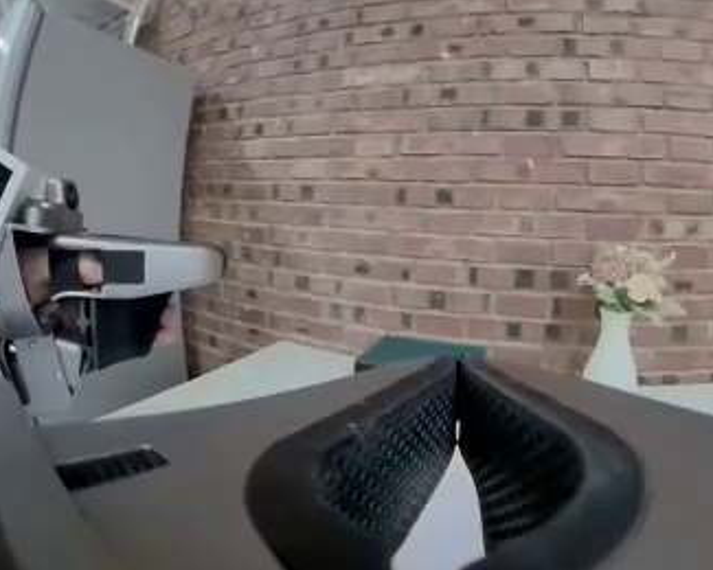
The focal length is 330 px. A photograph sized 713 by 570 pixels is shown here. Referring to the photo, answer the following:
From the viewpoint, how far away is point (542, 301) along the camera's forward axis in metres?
0.66

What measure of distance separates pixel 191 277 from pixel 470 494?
1.514ft

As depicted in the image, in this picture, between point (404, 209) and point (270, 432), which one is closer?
point (270, 432)

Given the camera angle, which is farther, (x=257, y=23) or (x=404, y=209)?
(x=257, y=23)

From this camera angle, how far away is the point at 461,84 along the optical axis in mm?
642

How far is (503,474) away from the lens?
0.09 metres

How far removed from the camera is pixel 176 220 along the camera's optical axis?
1043 millimetres

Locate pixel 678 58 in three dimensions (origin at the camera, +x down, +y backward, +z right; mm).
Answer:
(-476, -388, 704)

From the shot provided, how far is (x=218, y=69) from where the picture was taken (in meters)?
0.99

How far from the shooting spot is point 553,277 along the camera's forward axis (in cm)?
64.0

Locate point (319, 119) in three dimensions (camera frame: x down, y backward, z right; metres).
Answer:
(-0.431, -0.832, -0.118)

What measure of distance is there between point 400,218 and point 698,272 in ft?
2.33

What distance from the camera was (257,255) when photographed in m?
1.00

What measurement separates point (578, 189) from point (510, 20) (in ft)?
1.47

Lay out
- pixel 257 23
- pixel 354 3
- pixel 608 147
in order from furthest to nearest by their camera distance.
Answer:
pixel 257 23 → pixel 354 3 → pixel 608 147

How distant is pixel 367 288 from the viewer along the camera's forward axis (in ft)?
2.79

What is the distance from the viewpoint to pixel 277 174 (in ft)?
3.03

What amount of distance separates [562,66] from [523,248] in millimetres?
437

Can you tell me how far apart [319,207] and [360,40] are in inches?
18.31

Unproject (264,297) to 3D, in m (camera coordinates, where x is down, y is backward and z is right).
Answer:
(0.039, -1.018, -0.268)

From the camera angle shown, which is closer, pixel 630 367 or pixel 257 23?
pixel 630 367

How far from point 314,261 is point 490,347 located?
49.2cm

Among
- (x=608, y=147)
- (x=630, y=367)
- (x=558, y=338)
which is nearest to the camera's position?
(x=630, y=367)
